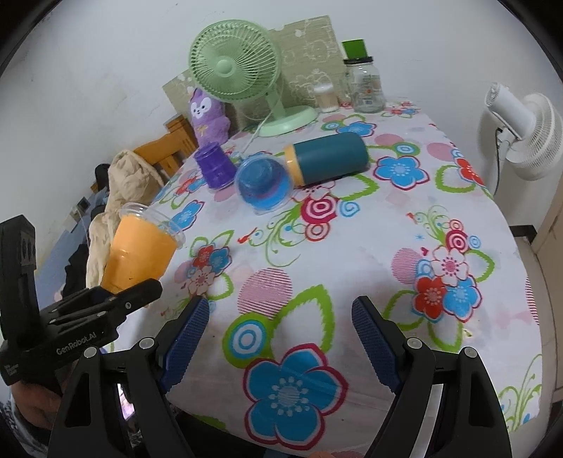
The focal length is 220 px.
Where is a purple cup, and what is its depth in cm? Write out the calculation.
Pixel: (215, 166)
Edge pixels: (201, 173), (230, 158)
Size in the image = sqrt((230 - 201)**2 + (173 - 158)**2) = 33 px
True size ~ 5.8 cm
Distance = focal length * true size / size in the image = 220 * 5.8 / 33 = 38.7 cm
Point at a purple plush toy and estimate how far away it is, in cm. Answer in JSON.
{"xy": [208, 116], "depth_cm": 55.1}
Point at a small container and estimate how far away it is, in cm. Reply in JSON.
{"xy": [326, 97], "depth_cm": 46.7}
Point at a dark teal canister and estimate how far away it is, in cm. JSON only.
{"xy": [327, 159], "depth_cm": 26.1}
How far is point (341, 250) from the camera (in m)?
0.211
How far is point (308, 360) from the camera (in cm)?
15.4
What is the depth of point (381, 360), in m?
0.073
